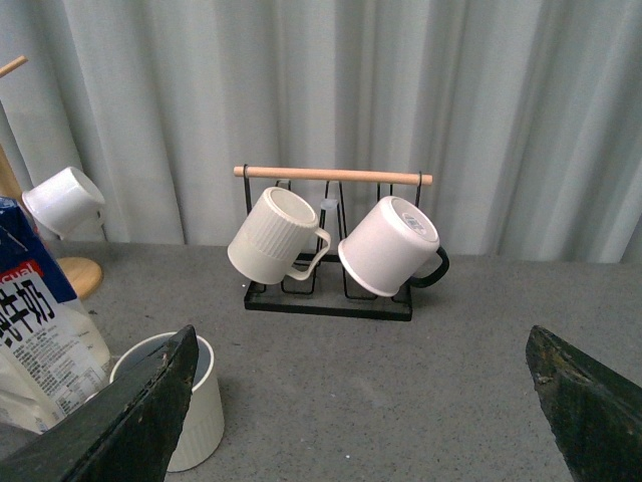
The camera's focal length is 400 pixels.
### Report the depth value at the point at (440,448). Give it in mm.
371

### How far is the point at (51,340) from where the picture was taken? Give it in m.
0.289

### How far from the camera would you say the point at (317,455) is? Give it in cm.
36.5

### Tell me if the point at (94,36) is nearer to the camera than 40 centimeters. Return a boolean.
false

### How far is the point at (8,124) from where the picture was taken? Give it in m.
0.584

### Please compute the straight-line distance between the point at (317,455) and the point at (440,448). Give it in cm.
11.5

